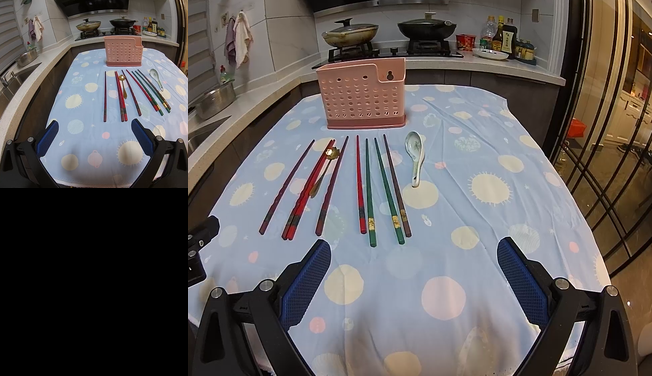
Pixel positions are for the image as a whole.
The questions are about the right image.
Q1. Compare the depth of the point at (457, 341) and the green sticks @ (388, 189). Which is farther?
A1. the green sticks @ (388, 189)

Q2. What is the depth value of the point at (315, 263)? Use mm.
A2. roughly 91 millimeters

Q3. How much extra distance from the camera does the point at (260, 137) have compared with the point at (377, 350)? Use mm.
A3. roughly 409 millimeters

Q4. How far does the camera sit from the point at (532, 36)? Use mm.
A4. roughly 917 millimeters

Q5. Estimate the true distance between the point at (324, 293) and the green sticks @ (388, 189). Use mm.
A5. roughly 169 millimeters

